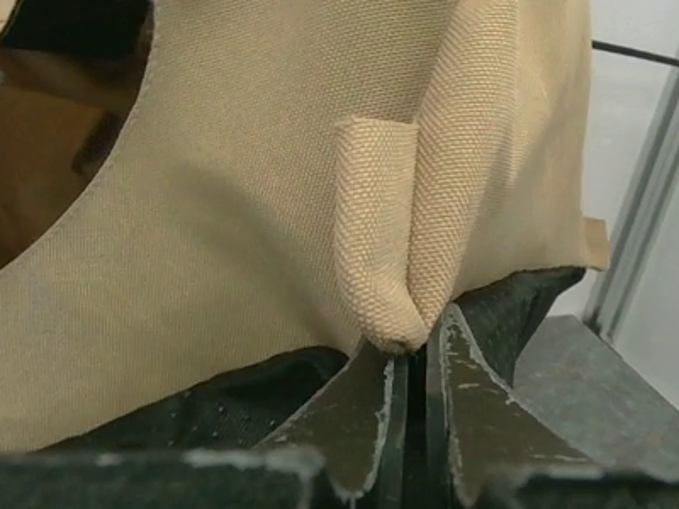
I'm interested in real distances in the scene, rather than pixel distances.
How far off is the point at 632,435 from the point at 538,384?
81mm

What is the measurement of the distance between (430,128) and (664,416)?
1.767 ft

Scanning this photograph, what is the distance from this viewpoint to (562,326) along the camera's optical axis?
0.668 m

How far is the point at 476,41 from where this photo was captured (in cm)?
11.3

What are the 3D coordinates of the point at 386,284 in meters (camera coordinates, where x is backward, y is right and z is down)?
(-0.110, 0.007, 0.004)

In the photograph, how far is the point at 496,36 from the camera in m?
0.111

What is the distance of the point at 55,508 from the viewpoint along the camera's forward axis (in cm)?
3.4

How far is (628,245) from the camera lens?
66.8 centimetres

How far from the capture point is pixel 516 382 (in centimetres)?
58.1

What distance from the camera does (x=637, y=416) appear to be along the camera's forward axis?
563mm

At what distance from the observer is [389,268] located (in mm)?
111

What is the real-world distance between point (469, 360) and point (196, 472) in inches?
3.10

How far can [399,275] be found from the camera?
0.114 metres

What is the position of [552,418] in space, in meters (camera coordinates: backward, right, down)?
(-0.549, 0.163, 0.125)

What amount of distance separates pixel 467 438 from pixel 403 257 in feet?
0.129

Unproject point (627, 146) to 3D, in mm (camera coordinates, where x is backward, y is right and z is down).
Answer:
(-626, 257, -96)

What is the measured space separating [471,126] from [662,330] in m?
0.614
